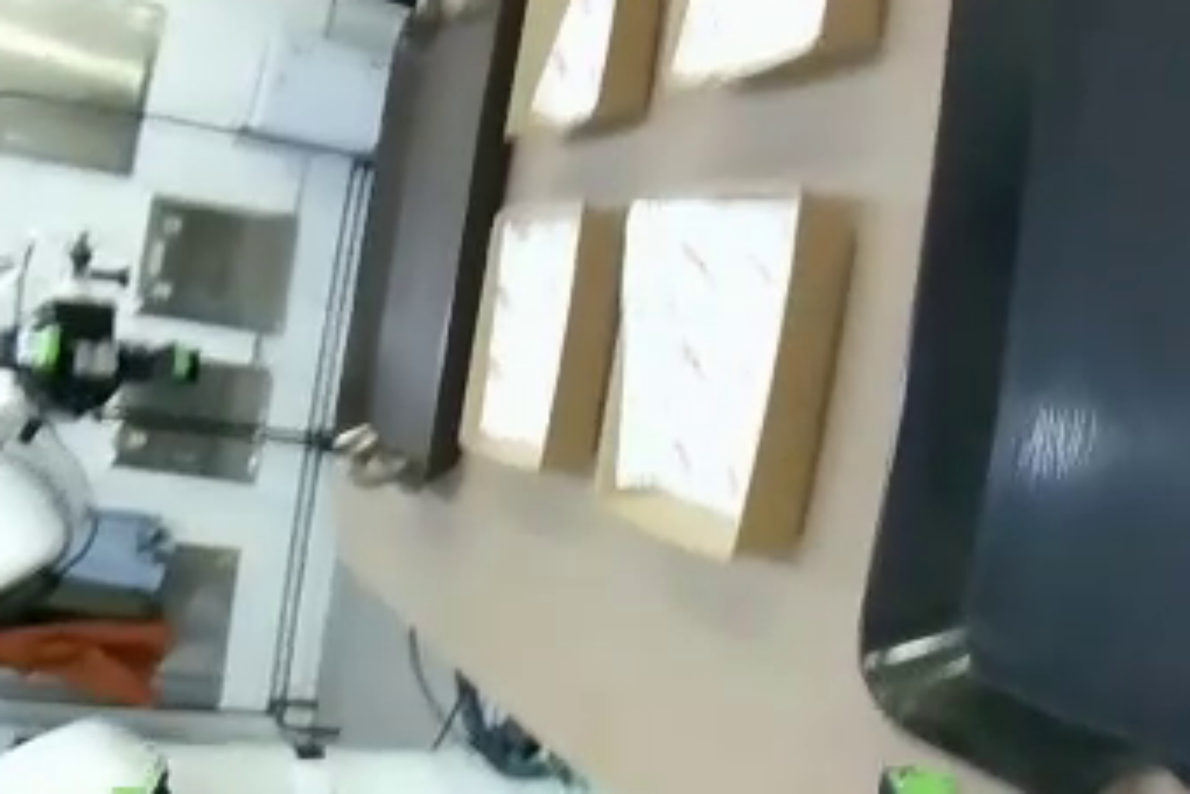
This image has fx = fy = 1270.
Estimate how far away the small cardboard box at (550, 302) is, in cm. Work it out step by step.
Physical span ≈ 14.4 cm
Endpoints: (526, 465), (566, 203)
Span in the image = √((566 − 526)² + (465 − 203)²) = 265 px
Depth = focal length × physical span ÷ span in the image = 1270 × 14.4 ÷ 265 = 69.0 cm
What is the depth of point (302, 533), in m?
4.279
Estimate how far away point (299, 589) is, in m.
4.291
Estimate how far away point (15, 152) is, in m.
3.829
